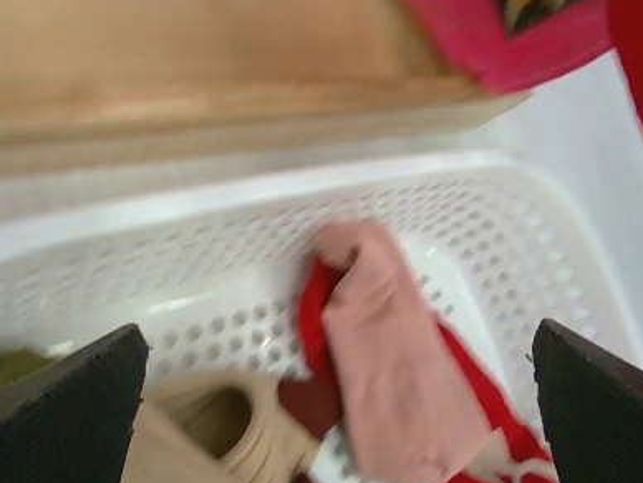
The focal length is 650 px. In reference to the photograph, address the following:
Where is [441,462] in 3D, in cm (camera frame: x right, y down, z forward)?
(5.8, 10.6, 30.6)

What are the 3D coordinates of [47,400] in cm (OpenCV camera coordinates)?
(-4.3, 2.5, 10.1)

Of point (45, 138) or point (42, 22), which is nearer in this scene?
point (45, 138)

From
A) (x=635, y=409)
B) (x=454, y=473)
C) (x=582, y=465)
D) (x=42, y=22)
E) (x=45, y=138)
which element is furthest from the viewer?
(x=454, y=473)

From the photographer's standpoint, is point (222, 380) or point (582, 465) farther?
point (222, 380)

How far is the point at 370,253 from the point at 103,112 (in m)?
0.120

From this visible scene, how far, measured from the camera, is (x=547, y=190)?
33.8 cm

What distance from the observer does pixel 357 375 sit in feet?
0.992

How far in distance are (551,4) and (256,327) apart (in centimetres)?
23.0

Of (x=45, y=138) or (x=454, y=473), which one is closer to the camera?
(x=45, y=138)

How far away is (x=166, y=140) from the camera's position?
0.277 meters

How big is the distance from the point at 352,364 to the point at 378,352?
0.049ft

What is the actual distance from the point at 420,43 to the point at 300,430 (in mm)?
272

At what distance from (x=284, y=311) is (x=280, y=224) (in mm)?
64

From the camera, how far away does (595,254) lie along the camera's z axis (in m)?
0.345

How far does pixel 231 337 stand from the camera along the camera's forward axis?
11.65 inches

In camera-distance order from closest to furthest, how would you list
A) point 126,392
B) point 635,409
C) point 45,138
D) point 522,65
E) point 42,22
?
1. point 635,409
2. point 126,392
3. point 45,138
4. point 42,22
5. point 522,65

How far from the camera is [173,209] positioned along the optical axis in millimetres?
206

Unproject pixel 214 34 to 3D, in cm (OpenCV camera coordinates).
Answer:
(-5.6, -10.8, 34.3)

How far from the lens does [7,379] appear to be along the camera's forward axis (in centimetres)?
22.8

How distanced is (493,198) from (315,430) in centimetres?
15.3

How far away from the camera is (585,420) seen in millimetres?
113

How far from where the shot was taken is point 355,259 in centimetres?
28.5
